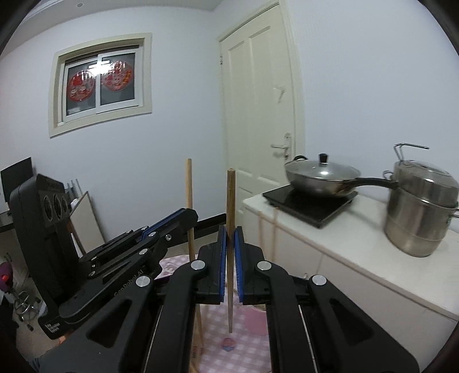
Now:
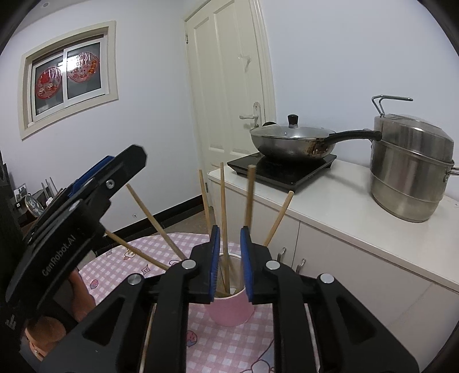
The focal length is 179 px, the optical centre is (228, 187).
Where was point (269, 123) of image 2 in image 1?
[300, 157]
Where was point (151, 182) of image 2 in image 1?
[177, 197]
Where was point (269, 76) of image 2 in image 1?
[301, 109]
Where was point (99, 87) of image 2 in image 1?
[133, 97]
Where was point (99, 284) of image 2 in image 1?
hidden
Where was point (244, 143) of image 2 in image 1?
[273, 170]
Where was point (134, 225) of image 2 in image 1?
hidden
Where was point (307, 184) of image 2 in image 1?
[330, 219]
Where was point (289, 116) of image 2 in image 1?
[320, 155]
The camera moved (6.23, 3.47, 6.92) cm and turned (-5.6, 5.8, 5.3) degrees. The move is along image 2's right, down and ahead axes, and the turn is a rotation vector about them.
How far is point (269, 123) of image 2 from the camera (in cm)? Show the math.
In image 1: (300, 157)
Lens distortion: too large to triangulate
Depth ≈ 76.2 cm
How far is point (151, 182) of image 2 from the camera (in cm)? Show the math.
In image 1: (177, 197)
Lens distortion: too large to triangulate
Depth ≈ 156.4 cm
